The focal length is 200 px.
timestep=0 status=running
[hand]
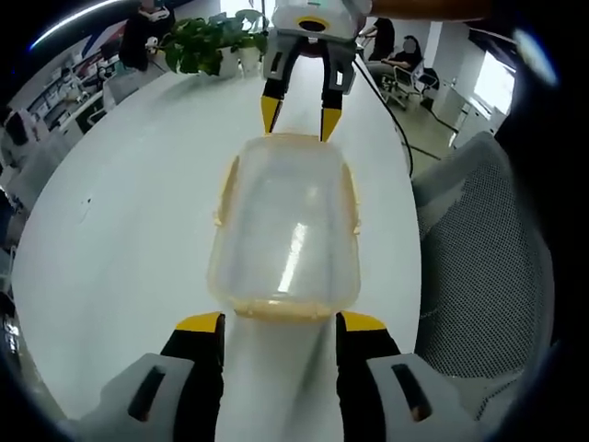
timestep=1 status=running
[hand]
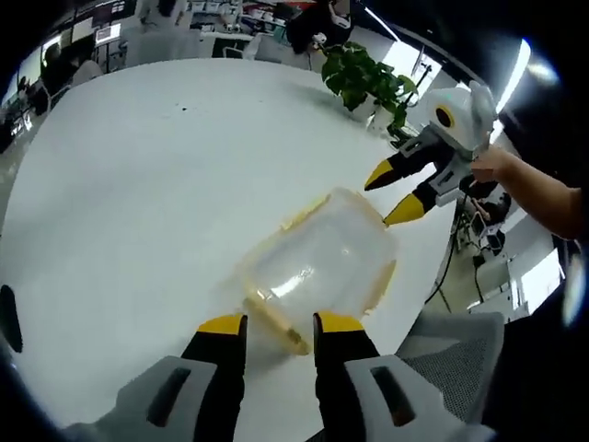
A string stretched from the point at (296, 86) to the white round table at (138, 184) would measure 27.4 inches.
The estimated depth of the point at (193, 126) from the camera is 11.9 inches.
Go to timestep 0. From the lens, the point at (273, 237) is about 8.2 inches away.
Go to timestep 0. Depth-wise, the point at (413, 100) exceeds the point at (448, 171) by 90.8 inches.
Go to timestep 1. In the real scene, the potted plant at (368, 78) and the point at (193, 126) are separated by 21.3 inches, point to point.
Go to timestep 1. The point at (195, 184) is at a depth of 9.5 inches.
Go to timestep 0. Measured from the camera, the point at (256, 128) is 13.1 inches away.
